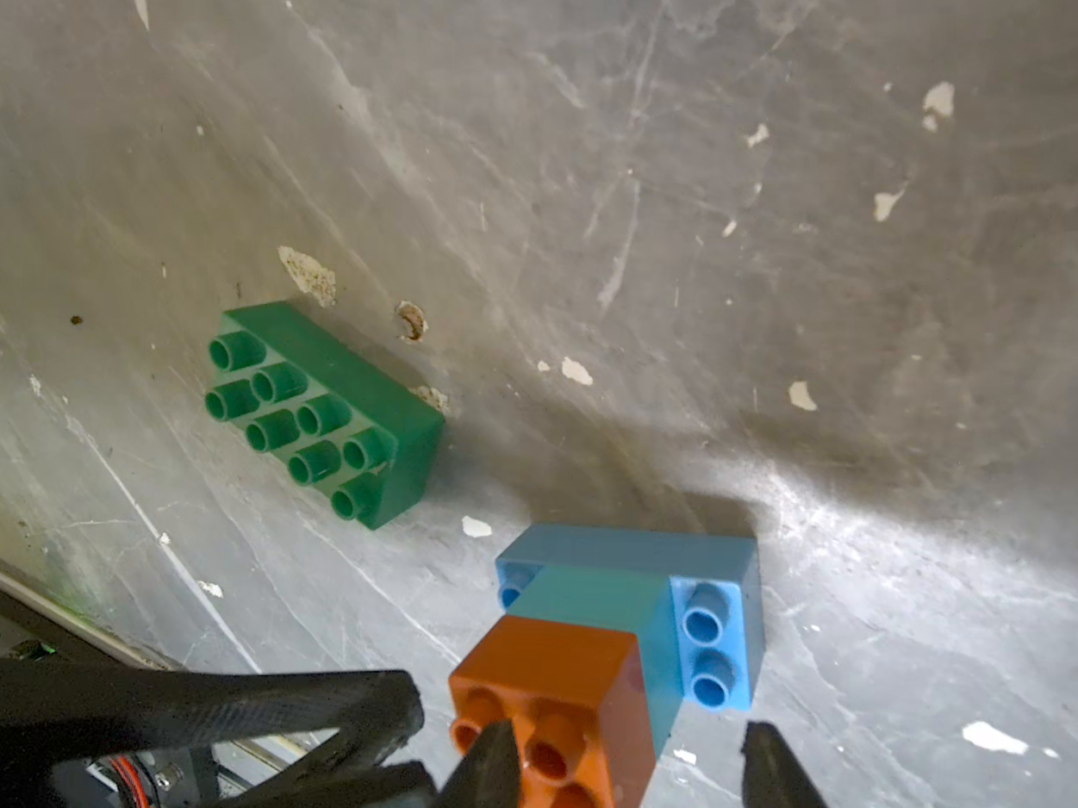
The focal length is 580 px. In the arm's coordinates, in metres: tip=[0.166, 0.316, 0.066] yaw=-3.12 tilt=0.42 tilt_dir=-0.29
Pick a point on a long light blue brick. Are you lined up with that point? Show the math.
Long light blue brick: at (712, 612)
Where the gripper would land: (656, 684)
Offset right in the picture ≈ 0.005 m
Offset up in the picture ≈ 0.003 m
Picture right, in the arm's axes = (cos(yaw), sin(yaw)) = (cos(-3.12), sin(-3.12)) = (-1.000, -0.022)
Picture up, in the arm's axes = (-sin(yaw), cos(yaw)) = (0.022, -1.000)
Move = offset right × picture right + offset up × picture up = 0.005 × (-1.000, -0.022) + 0.003 × (0.022, -1.000) = (-0.005, -0.003) m
Target = tip + move = (0.166, 0.316) + (-0.005, -0.003) = (0.161, 0.313) m
Length of the move = √((-0.005)² + (-0.003)²) = 0.006 m
Lined up (within 0.02 m)? 0.006 < 0.02, so yes
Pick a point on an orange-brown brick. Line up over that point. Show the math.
Orange-brown brick: at (561, 709)
Where the gripper would land: (656, 684)
Offset right in the picture ≈ -0.012 m
Offset up in the picture ≈ 0.001 m
Picture right, in the arm's axes = (cos(yaw), sin(yaw)) = (cos(-3.12), sin(-3.12)) = (-1.000, -0.022)
Picture up, in the arm's axes = (-sin(yaw), cos(yaw)) = (0.022, -1.000)
Move = offset right × picture right + offset up × picture up = -0.012 × (-1.000, -0.022) + 0.001 × (0.022, -1.000) = (0.012, -0.001) m
Target = tip + move = (0.166, 0.316) + (0.012, -0.001) = (0.178, 0.315) m
Length of the move = √(0.012² + (-0.001)²) = 0.012 m
Lined up already (within 0.02 m)? 0.012 < 0.02, so yes
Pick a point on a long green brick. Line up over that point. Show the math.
Long green brick: at (327, 415)
Where the gripper would land: (656, 684)
Offset right in the picture ≈ -0.103 m
Offset up in the picture ≈ 0.028 m
Picture right, in the arm's axes = (cos(yaw), sin(yaw)) = (cos(-3.12), sin(-3.12)) = (-1.000, -0.022)
Picture up, in the arm's axes = (-sin(yaw), cos(yaw)) = (0.022, -1.000)
Move = offset right × picture right + offset up × picture up = -0.103 × (-1.000, -0.022) + 0.028 × (0.022, -1.000) = (0.104, -0.026) m
Target = tip + move = (0.166, 0.316) + (0.104, -0.026) = (0.270, 0.290) m
Length of the move = √(0.104² + (-0.026)²) = 0.107 m
Lined up already (within 0.02 m)? 0.107 ≥ 0.02, so no
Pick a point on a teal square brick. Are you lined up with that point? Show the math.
Teal square brick: at (606, 597)
Where the gripper would land: (656, 684)
Offset right in the picture ≈ -0.017 m
Offset up in the picture ≈ 0.004 m
Picture right, in the arm's axes = (cos(yaw), sin(yaw)) = (cos(-3.12), sin(-3.12)) = (-1.000, -0.022)
Picture up, in the arm's axes = (-sin(yaw), cos(yaw)) = (0.022, -1.000)
Move = offset right × picture right + offset up × picture up = -0.017 × (-1.000, -0.022) + 0.004 × (0.022, -1.000) = (0.017, -0.004) m
Target = tip + move = (0.166, 0.316) + (0.017, -0.004) = (0.183, 0.312) m
Length of the move = √(0.017² + (-0.004)²) = 0.017 m
Lined up (within 0.02 m)? 0.017 < 0.02, so yes
